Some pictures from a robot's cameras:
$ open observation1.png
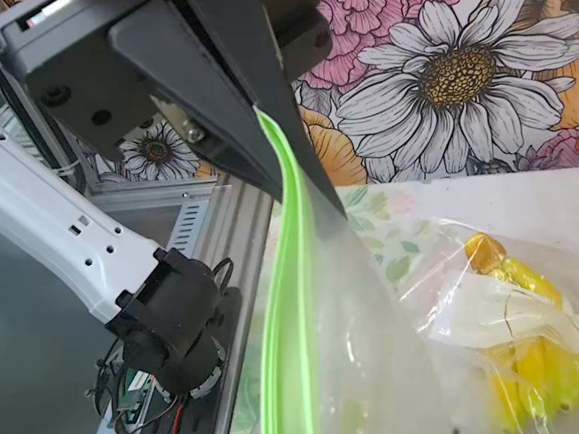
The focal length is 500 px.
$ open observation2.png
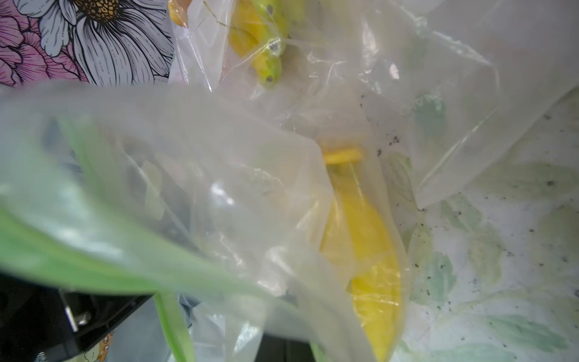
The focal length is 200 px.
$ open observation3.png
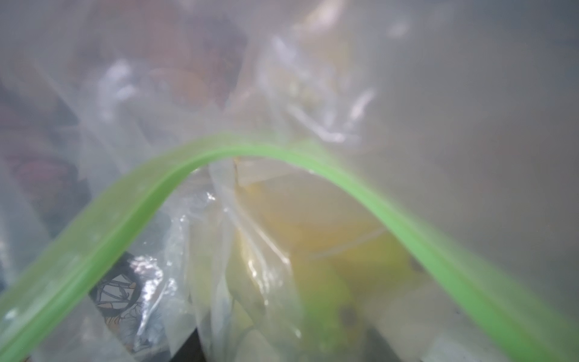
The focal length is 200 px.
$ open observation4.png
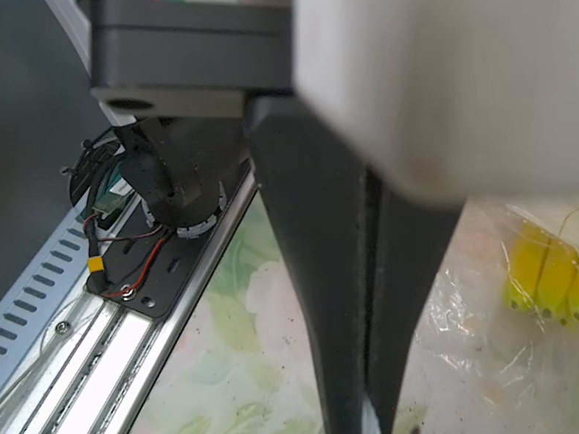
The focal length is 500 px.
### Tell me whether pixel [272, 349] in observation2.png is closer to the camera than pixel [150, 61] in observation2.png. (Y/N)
Y.

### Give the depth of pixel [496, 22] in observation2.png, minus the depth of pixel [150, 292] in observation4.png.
-11.3 inches.

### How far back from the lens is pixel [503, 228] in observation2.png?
~6.3 inches.

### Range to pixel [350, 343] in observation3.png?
~2.8 inches.

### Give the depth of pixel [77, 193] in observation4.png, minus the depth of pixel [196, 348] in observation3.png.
16.6 inches.

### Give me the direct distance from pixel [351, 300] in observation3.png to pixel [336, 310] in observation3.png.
~1.2 inches.

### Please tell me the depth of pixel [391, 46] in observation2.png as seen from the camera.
~7.7 inches.

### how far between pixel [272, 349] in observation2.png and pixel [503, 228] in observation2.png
~7.9 inches.

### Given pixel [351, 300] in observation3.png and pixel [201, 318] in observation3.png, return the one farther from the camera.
Pixel [351, 300] in observation3.png.

